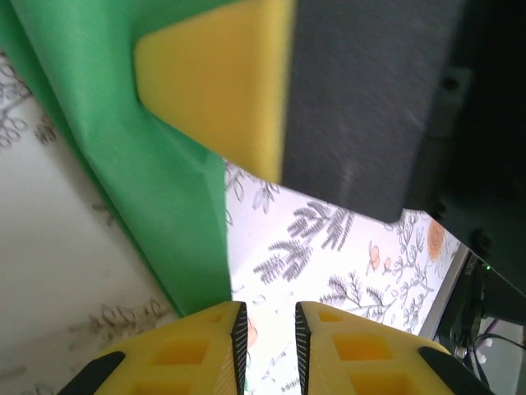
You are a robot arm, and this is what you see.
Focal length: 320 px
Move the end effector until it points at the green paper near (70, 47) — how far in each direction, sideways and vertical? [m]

0.040 m to the left, 0.071 m up

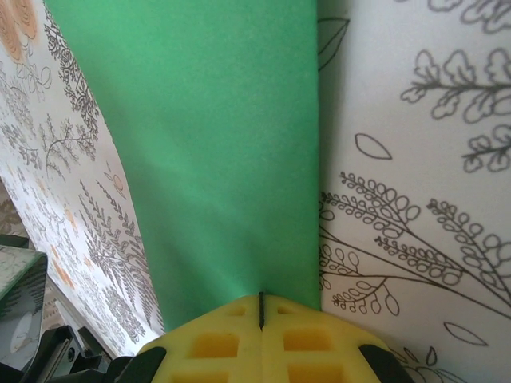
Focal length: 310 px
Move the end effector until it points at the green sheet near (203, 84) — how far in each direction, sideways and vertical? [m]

0.014 m to the left, 0.064 m up

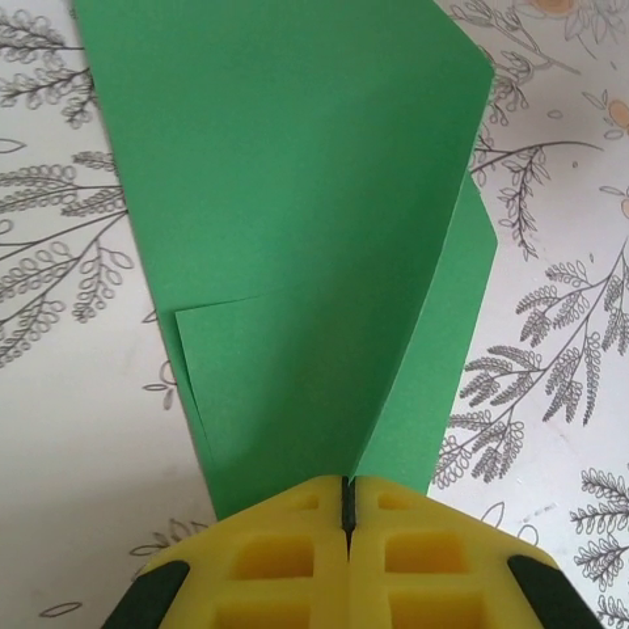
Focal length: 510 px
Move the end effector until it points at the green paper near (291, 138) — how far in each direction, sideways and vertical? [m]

0.014 m to the left, 0.056 m up

